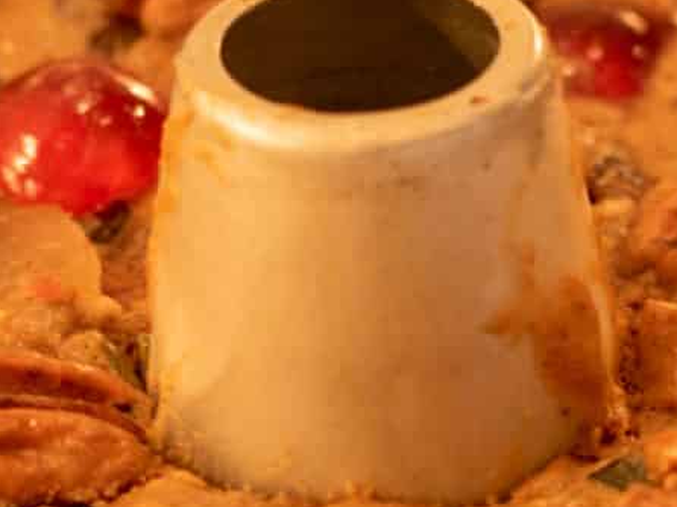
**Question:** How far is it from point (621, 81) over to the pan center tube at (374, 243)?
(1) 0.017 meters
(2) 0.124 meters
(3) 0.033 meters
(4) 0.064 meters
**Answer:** 4

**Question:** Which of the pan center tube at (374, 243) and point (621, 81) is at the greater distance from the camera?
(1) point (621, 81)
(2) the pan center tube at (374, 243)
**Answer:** 1

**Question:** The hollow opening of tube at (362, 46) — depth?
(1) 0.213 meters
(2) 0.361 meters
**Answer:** 2

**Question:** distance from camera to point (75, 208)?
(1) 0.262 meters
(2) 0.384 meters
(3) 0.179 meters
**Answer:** 2

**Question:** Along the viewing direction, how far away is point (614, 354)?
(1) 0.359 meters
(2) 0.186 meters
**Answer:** 1

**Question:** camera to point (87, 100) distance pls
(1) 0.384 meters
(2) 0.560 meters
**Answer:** 1

